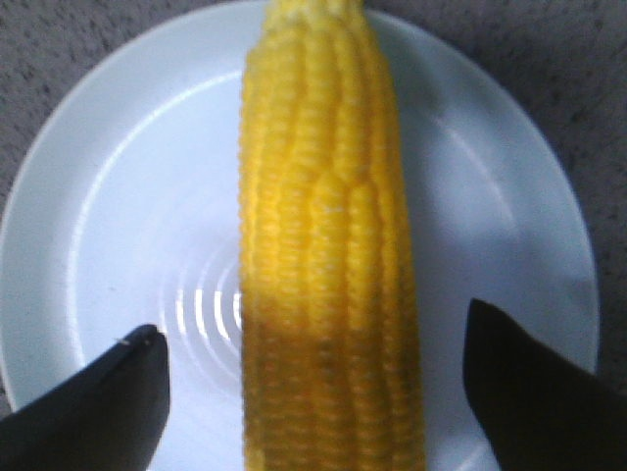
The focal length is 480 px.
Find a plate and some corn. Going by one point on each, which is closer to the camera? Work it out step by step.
Plate: pixel (120, 226), depth ≈ 17.0 cm
Corn: pixel (334, 401), depth ≈ 10.7 cm
Depths: 10.7 < 17.0
Closer: corn
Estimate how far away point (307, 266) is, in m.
0.108
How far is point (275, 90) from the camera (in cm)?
11.6
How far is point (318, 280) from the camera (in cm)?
10.8
